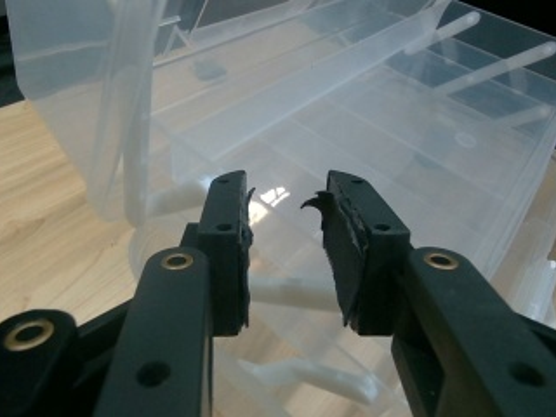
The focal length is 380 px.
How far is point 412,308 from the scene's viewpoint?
0.245ft

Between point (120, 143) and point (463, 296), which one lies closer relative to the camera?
point (463, 296)

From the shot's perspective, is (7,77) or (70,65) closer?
(70,65)

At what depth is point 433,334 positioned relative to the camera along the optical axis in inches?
2.53

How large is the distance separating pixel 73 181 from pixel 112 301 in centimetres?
14.1

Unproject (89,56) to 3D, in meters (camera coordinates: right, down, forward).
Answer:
(-0.067, -0.054, 0.131)

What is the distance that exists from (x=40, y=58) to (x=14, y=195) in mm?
222

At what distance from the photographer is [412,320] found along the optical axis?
76 millimetres

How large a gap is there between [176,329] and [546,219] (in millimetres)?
303

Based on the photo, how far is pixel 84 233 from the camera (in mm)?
318

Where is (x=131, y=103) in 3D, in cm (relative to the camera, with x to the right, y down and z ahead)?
(-4.8, -3.5, 12.2)

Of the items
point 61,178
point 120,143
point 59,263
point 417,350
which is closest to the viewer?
point 417,350

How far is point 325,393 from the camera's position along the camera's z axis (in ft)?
0.864

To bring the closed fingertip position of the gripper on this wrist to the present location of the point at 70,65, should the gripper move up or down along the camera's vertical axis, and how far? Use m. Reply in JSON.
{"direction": "up", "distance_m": 0.053}

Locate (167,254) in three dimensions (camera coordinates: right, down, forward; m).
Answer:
(-0.023, 0.009, 0.077)

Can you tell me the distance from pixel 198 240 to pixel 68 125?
0.406ft

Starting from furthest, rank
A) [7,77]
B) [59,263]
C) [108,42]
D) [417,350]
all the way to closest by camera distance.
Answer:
[7,77] > [59,263] > [108,42] > [417,350]

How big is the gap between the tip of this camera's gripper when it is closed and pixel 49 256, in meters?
0.269

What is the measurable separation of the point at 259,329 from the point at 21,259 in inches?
7.82

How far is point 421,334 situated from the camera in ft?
0.245

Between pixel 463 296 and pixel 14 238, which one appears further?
pixel 14 238

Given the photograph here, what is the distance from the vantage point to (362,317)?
89 millimetres

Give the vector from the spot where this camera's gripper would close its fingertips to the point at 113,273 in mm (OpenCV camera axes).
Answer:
(-132, 57, 189)

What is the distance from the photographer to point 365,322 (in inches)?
3.52

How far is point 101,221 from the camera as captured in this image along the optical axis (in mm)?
329

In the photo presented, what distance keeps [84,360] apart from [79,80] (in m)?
0.123

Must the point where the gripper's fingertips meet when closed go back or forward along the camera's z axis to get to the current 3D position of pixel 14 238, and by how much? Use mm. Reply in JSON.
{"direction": "forward", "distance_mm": 196}
